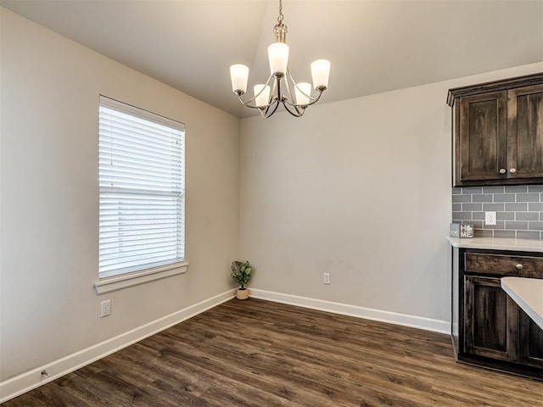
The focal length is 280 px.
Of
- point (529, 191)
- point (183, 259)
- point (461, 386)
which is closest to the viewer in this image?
point (461, 386)

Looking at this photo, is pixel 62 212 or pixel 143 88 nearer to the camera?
pixel 62 212

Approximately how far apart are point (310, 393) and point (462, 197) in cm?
226

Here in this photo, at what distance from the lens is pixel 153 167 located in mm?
2865

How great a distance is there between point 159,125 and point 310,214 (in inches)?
79.3

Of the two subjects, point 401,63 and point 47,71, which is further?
point 401,63

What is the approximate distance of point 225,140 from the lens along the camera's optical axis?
3818 millimetres

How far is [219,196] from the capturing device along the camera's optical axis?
146 inches

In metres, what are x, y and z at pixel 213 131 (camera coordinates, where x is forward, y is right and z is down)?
(3.62, -0.75, -0.92)

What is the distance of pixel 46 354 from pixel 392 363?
2610 mm

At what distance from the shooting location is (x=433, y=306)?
2873 millimetres

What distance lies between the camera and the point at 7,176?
1859 millimetres

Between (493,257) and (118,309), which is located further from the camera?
(118,309)

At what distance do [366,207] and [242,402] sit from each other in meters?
2.26

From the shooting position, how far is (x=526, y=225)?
2.51 meters

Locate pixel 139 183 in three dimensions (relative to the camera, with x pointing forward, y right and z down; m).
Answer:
(2.72, -1.27, -0.19)

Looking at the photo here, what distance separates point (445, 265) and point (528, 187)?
98 centimetres

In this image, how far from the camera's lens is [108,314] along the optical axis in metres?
2.44

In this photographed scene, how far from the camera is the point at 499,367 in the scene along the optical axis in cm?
213

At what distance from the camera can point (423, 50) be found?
2.45 metres

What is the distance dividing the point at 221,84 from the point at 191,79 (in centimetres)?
32

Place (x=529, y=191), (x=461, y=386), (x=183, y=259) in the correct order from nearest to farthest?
(x=461, y=386), (x=529, y=191), (x=183, y=259)

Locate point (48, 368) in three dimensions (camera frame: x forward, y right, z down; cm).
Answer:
(204, -161, 120)
